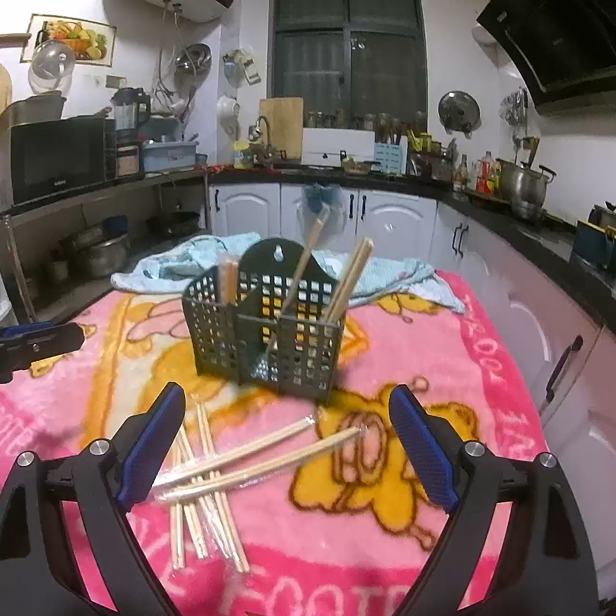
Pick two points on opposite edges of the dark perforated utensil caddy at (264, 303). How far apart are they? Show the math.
True size ≈ 17.3 cm
Edge pixels: (248, 382), (278, 238)
Size in pixels = sqrt((278 - 248)^2 + (382 - 238)^2) = 147 px
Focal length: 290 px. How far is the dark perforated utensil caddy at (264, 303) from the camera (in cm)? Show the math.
Distance from the camera = focal length * true size / size in pixels = 290 * 17.3 / 147 = 34.1 cm
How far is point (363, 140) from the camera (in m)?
1.66
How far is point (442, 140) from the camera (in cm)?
147.8
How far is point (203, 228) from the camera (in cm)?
161.8
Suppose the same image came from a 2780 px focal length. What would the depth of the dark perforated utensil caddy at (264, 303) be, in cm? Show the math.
Distance from the camera = focal length * true size / size in pixels = 2780 * 17.3 / 147 = 327.2 cm
